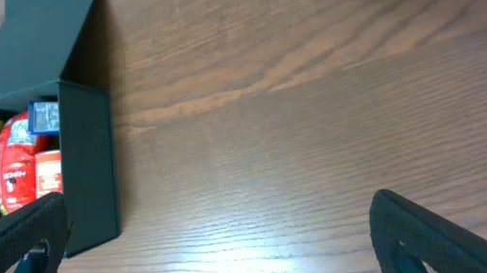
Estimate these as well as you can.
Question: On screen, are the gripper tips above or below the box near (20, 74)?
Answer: below

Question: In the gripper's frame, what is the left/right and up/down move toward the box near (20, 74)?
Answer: left 23.6 cm and down 5.4 cm

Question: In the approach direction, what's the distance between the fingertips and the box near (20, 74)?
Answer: 27.9 cm

